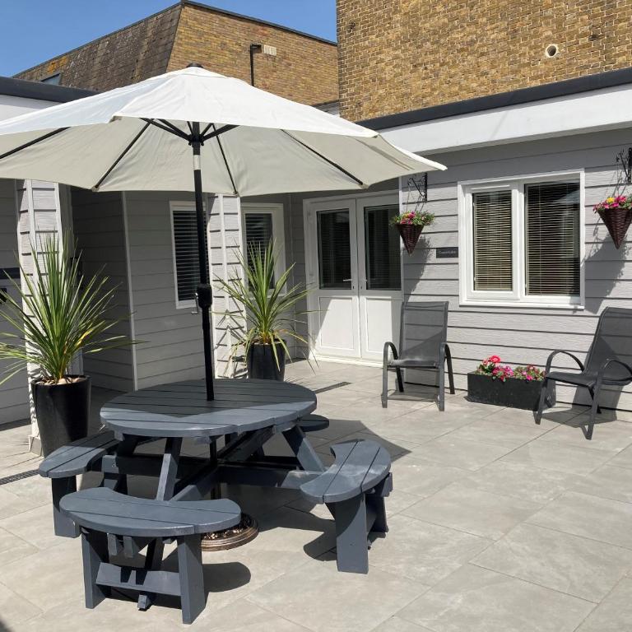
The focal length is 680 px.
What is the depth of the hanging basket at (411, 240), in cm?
615.6
